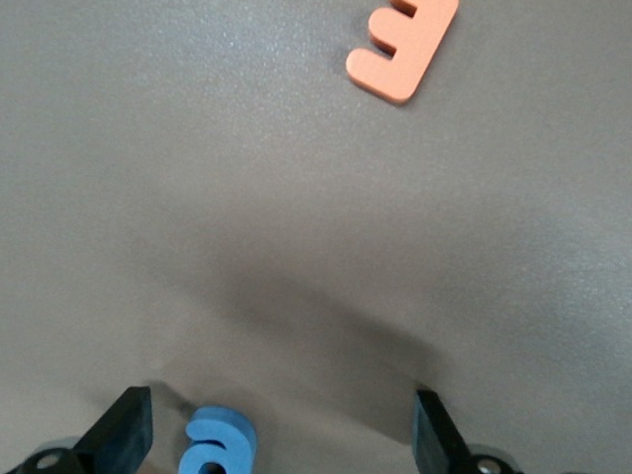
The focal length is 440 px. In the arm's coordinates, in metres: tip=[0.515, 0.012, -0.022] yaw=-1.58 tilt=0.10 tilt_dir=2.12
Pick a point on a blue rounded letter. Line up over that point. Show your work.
Blue rounded letter: at (216, 473)
Spot straight below the gripper: (281, 411)
Error right in the image ≈ -0.022 m
Error up in the image ≈ -0.015 m
Image right, in the arm's axes = (cos(yaw), sin(yaw)) = (cos(-1.58), sin(-1.58)) = (-0.009, -1.000)
Image up, in the arm's axes = (-sin(yaw), cos(yaw)) = (1.000, -0.009)
Move = error right * image right + error up * image up = -0.022 * (-0.009, -1.000) + (-0.015) * (1.000, -0.009) = (-0.015, 0.022) m
New position = tip + move = (0.515, 0.012) + (-0.015, 0.022) = (0.500, 0.034) m
Length of the move = sqrt((-0.015)^2 + 0.022^2) = 0.027 m
Already lined up (within 0.02 m)? 0.027 >= 0.02, so no
